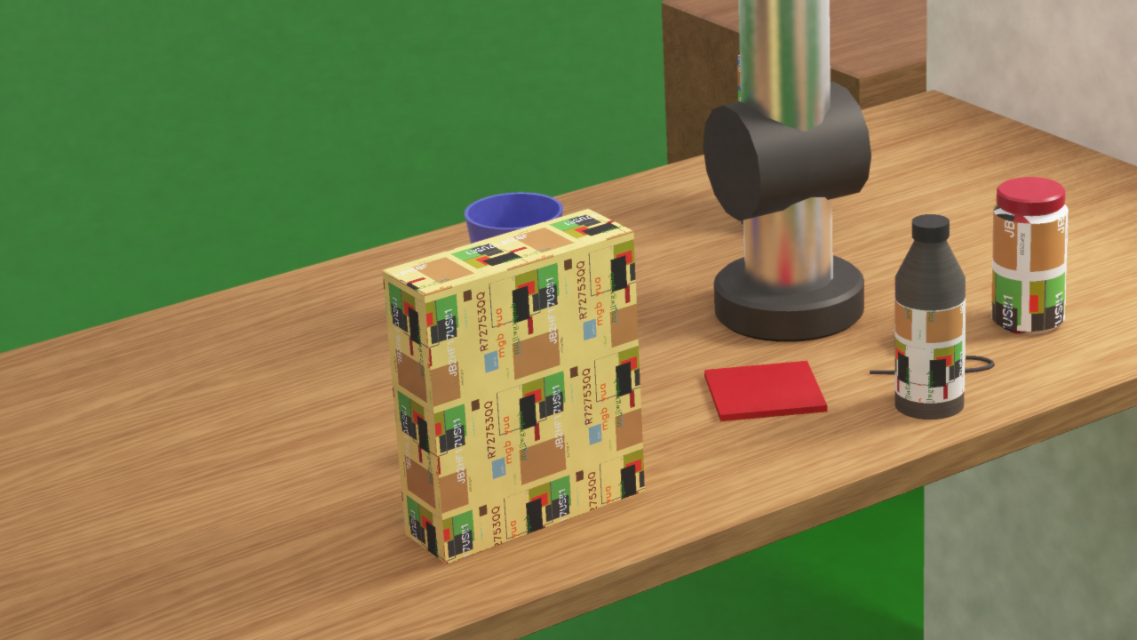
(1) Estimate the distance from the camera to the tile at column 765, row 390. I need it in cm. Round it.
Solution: 217
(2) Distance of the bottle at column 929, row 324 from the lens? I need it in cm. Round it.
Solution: 209
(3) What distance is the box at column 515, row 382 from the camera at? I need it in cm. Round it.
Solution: 192
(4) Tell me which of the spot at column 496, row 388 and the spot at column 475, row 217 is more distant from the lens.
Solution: spot at column 475, row 217
